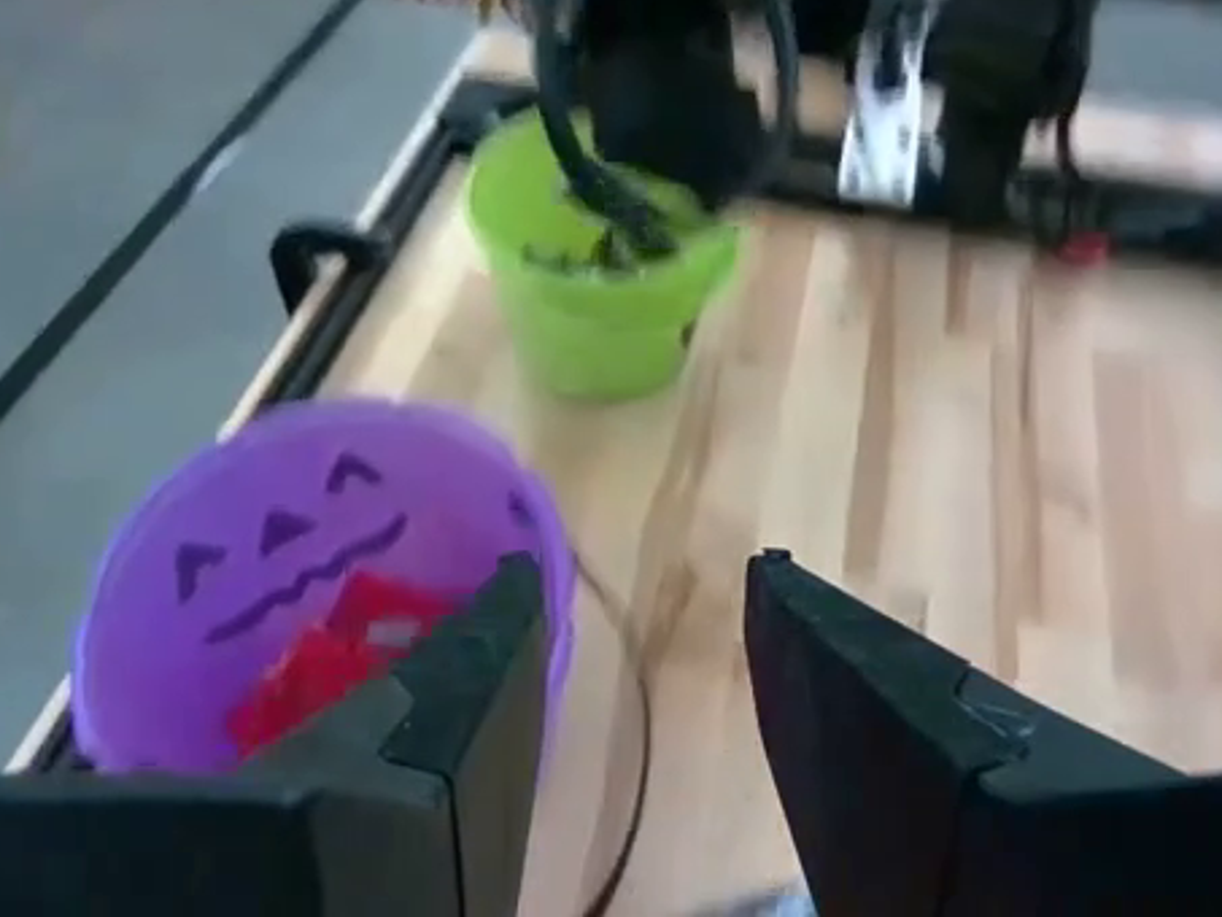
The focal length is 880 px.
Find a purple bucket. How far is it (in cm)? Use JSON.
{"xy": [354, 484], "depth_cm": 38.7}
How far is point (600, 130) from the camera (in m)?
0.293
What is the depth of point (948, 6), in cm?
50.6
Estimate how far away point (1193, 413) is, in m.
0.499
